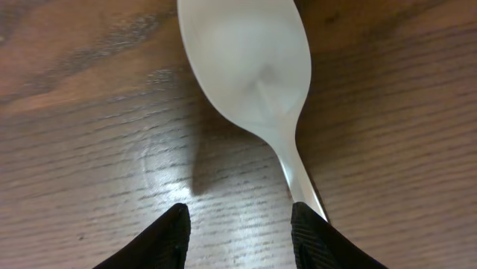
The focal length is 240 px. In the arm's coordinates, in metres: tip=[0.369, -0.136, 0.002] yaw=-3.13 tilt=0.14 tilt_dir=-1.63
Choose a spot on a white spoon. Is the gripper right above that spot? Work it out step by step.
White spoon: pixel (244, 36)
Spot straight below the gripper: (235, 201)
Error right in the image ≈ 0.003 m
Error up in the image ≈ 0.068 m
Image right, in the arm's axes = (cos(yaw), sin(yaw)) = (cos(-3.13), sin(-3.13)) = (-1.000, -0.012)
Image up, in the arm's axes = (-sin(yaw), cos(yaw)) = (0.012, -1.000)
Move = error right · image right + error up · image up = 0.003 · (-1.000, -0.012) + 0.068 · (0.012, -1.000) = (-0.002, -0.068) m
Goal = tip + move = (0.369, -0.136) + (-0.002, -0.068) = (0.367, -0.204) m
Distance to move = √((-0.002)² + (-0.068)²) = 0.068 m
Lined up (within 0.02 m)? 0.068 ≥ 0.02, so no
